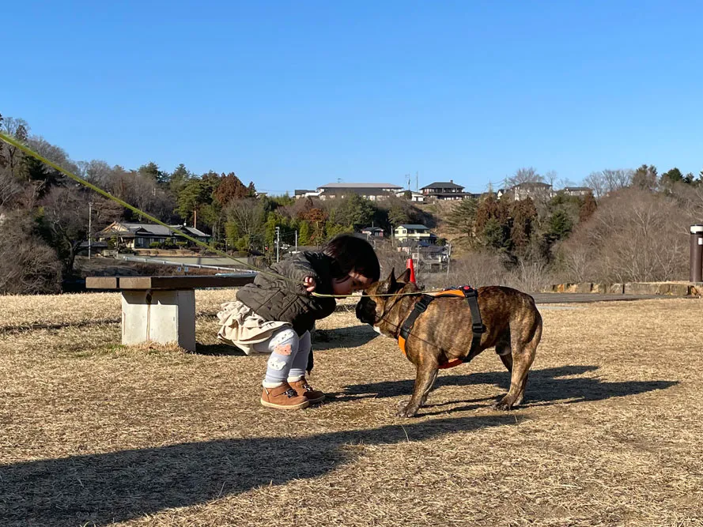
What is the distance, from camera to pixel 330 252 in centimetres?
519

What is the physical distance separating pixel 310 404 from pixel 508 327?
4.80ft

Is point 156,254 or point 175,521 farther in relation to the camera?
point 156,254

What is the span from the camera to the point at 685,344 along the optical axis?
7.93m

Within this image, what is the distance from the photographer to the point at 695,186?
7476cm

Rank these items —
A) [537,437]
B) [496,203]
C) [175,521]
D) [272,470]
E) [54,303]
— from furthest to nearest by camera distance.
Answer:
[496,203]
[54,303]
[537,437]
[272,470]
[175,521]

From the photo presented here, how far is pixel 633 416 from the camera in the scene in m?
4.51

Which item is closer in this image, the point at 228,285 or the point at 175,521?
the point at 175,521

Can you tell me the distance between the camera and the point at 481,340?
185 inches

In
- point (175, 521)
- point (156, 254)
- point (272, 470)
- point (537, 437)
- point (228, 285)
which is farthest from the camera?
point (156, 254)

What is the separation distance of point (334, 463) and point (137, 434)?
4.17 ft

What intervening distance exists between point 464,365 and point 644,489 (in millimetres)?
3708

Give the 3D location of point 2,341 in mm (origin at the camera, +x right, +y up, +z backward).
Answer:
(-3585, -805, -7312)

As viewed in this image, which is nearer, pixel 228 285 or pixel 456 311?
pixel 456 311

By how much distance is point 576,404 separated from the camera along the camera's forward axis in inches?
196

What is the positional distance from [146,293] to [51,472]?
3.90 m

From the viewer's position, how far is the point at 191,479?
3.22 m

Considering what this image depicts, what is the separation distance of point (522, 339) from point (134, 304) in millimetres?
4177

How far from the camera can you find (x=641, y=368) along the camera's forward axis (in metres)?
6.50

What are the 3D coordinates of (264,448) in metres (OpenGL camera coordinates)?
(-0.46, -0.98, -3.76)

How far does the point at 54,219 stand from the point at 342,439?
49.2m

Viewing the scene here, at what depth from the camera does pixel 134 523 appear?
2.67m

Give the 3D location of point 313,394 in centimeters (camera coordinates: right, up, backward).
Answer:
(-27, -93, -502)
